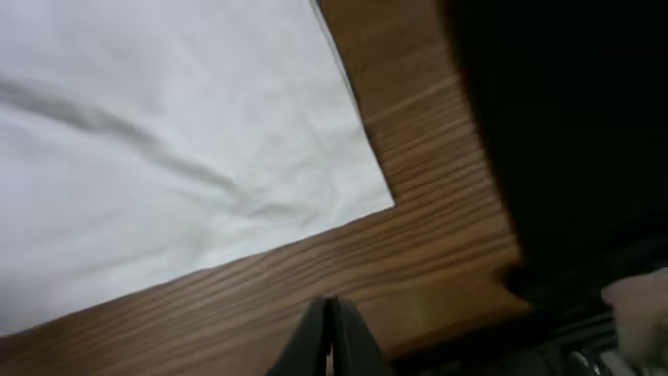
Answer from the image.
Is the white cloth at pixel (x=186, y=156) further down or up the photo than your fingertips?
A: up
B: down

A

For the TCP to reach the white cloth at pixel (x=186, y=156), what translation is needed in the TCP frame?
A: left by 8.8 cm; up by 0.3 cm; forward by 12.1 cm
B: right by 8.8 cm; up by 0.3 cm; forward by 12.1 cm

A

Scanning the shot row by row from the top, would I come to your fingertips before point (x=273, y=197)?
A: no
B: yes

A

